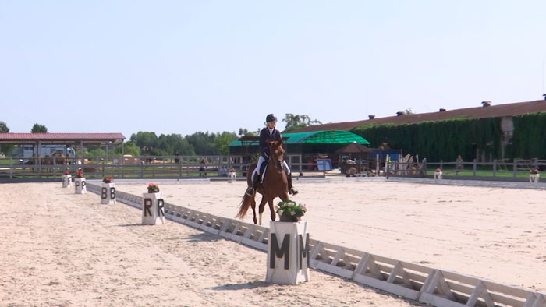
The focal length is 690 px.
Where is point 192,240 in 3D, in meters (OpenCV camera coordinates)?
(-1.46, 1.57, 12.39)

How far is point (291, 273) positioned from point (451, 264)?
2.40 metres

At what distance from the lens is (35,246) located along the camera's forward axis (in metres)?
11.4

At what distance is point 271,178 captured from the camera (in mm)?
12289

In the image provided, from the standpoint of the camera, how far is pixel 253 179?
42.4ft

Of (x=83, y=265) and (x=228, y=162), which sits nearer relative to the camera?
(x=83, y=265)

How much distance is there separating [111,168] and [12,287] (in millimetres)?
36591

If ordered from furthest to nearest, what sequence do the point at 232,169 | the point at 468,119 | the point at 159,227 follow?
the point at 468,119 > the point at 232,169 > the point at 159,227

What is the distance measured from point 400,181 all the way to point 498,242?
2834 cm

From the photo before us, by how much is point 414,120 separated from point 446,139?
734cm

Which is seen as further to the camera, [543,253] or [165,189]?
[165,189]

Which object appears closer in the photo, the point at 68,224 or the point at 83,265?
the point at 83,265

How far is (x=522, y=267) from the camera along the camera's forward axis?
8.80 meters

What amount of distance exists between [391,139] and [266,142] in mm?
45825

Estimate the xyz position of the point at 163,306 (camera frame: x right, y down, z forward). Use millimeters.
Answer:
(-1085, 1518, 6809)

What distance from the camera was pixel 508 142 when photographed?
1837 inches

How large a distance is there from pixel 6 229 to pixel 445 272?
10.4m

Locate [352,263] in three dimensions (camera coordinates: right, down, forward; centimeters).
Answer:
(101, 140, 873)

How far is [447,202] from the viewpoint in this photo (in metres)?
21.5

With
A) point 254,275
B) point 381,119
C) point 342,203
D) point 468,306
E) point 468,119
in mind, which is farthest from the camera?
point 381,119

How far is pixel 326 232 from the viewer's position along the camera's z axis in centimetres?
1290

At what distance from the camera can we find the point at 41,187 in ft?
112

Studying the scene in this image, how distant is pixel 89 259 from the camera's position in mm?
10000
